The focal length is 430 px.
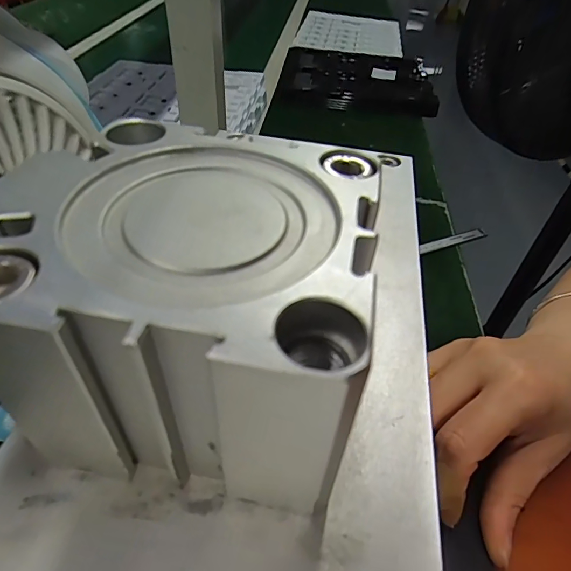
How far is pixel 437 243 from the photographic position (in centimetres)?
52.7

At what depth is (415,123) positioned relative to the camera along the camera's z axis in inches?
33.12

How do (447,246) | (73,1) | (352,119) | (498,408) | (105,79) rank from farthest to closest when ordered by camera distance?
(73,1) → (352,119) → (105,79) → (447,246) → (498,408)

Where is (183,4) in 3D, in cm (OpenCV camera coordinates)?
(-8.7, -24.2, 37.2)

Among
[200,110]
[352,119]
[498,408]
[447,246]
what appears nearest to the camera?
[498,408]

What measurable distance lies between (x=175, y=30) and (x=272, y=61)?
2.062 ft

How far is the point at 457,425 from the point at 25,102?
12.31 inches

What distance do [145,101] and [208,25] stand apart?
362 mm

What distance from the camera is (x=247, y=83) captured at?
78.4cm

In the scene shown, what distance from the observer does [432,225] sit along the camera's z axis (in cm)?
55.4

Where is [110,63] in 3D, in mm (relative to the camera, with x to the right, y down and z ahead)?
(-316, -402, 789)

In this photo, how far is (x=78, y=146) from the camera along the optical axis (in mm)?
328

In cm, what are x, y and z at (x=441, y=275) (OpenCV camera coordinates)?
(18.4, -1.2, 49.4)

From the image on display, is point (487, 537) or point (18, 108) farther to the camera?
point (18, 108)

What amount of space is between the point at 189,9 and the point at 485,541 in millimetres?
436

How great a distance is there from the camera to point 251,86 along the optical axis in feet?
2.55

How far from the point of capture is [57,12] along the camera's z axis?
118.5 centimetres

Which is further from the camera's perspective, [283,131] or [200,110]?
[283,131]

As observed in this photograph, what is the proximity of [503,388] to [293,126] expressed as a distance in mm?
770

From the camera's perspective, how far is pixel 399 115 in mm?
839

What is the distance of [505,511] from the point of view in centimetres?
18.6

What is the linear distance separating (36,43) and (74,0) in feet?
3.86

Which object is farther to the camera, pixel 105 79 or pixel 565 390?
pixel 105 79
